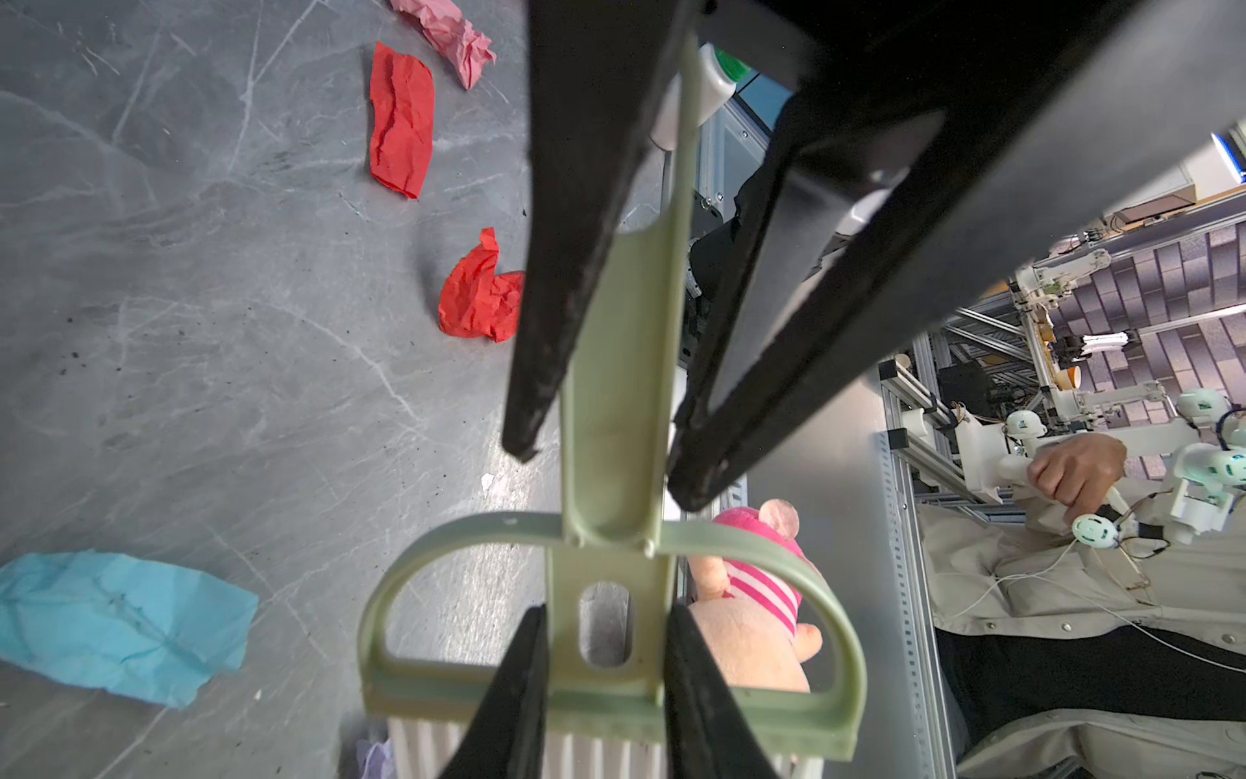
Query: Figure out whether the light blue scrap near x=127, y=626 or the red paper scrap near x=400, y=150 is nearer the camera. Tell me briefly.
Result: The light blue scrap, it seems.
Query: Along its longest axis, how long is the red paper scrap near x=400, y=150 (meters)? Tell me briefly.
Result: Looks like 0.084 m.
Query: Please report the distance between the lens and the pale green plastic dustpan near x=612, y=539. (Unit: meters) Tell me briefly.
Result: 0.080 m or so.
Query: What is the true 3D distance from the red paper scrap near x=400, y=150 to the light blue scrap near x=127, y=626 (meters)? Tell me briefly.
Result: Roughly 0.250 m.
